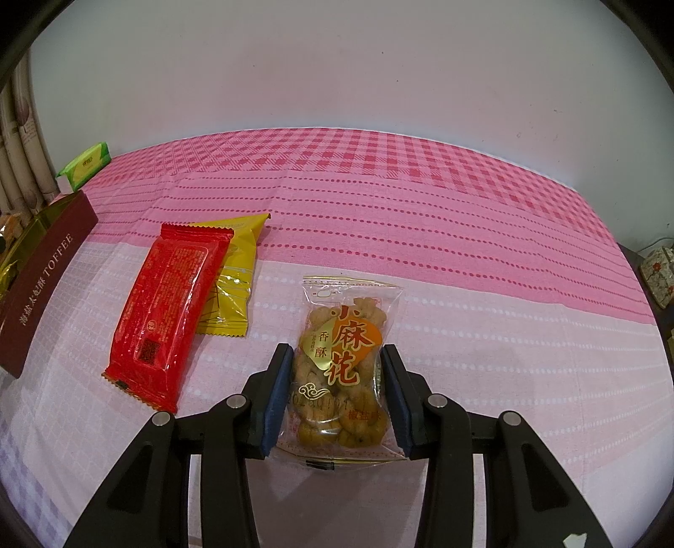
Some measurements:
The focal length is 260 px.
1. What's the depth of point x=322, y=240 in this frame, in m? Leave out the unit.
0.183
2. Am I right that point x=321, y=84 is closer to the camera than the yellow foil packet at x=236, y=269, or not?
Nope
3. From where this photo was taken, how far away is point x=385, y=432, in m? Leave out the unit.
0.089
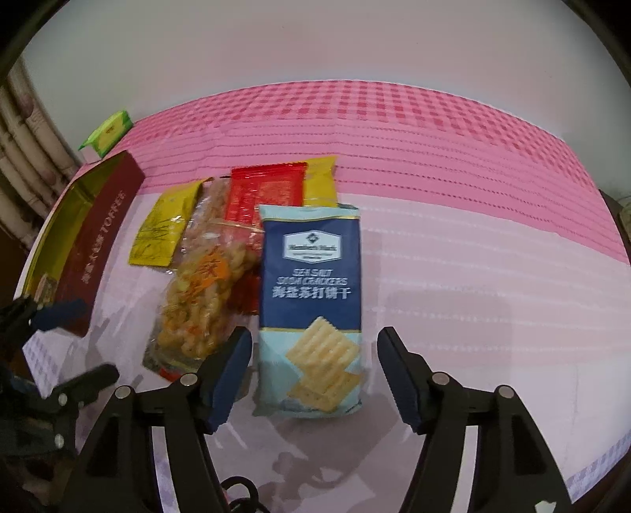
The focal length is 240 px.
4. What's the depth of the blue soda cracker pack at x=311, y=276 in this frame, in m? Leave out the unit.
0.121
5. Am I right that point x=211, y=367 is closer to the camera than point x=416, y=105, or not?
Yep
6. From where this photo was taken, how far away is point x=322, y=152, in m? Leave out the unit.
0.224
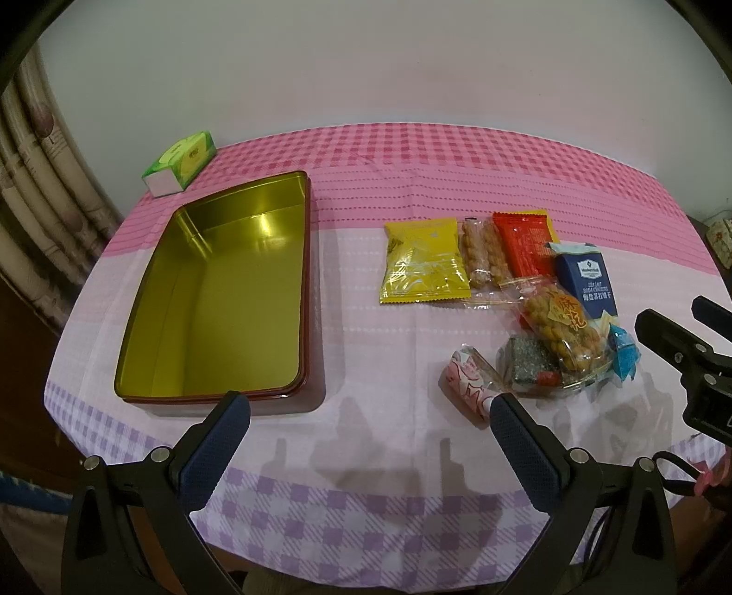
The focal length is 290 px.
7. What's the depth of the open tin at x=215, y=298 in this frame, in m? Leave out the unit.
0.258
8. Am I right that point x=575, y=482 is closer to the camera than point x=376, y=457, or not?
Yep
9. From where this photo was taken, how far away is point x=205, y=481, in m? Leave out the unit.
0.061
